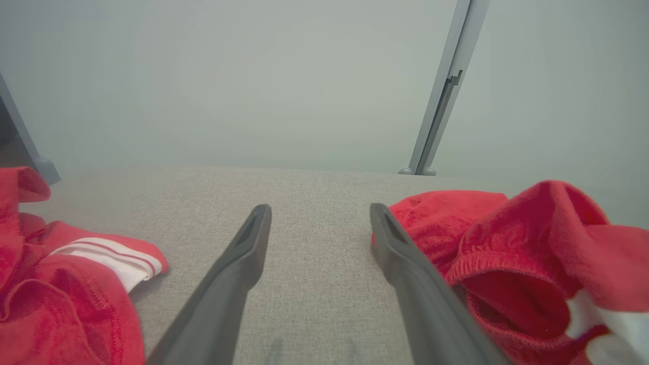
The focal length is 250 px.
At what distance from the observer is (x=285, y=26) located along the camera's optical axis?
0.504m

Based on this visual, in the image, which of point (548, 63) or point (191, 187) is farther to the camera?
point (548, 63)

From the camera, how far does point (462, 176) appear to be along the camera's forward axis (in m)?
0.752

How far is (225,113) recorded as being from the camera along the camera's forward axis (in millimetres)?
582

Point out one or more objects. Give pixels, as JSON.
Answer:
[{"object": "garment", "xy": [507, 253]}]

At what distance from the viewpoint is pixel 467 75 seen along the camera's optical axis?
597 mm

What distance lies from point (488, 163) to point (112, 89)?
982 millimetres

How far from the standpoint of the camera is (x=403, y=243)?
0.268ft

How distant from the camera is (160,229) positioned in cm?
23.7

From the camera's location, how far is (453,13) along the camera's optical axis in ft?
1.704

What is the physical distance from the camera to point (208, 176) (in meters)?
0.342

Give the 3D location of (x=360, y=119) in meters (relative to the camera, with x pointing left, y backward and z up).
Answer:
(-0.089, -0.625, 0.188)

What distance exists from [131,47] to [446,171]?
0.834 meters

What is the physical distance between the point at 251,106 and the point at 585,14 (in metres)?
0.802

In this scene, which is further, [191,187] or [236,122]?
[236,122]

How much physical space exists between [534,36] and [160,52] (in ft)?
2.738

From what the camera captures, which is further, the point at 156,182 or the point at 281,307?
the point at 156,182

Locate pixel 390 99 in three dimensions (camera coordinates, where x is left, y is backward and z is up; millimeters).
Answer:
(-159, -604, 233)
